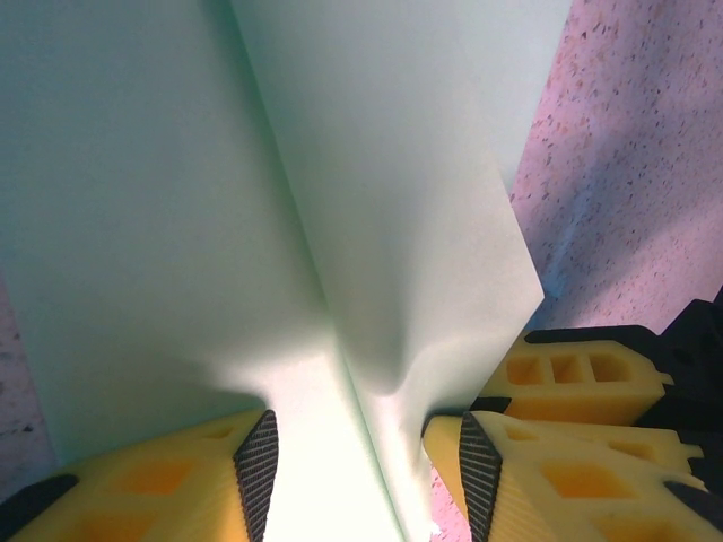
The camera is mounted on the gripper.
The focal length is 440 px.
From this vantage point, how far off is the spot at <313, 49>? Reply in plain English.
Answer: Depth: 2.5 inches.
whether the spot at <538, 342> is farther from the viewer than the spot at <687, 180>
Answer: No.
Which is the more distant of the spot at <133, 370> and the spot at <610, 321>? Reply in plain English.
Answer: The spot at <610, 321> sits farther back.
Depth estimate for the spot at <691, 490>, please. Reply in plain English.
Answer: I'd say 2.4 inches.
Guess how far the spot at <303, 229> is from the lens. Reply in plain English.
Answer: About 3.1 inches from the camera.
